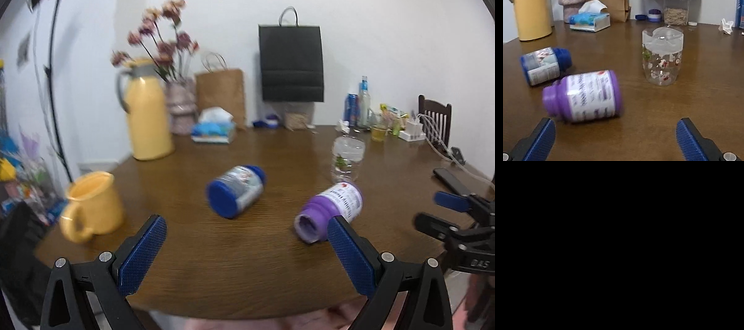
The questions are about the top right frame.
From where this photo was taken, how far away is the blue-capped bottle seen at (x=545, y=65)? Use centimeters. about 33.0 cm
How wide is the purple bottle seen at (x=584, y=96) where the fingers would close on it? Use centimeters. about 6.4 cm
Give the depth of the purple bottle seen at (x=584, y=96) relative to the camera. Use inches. about 8.9 in
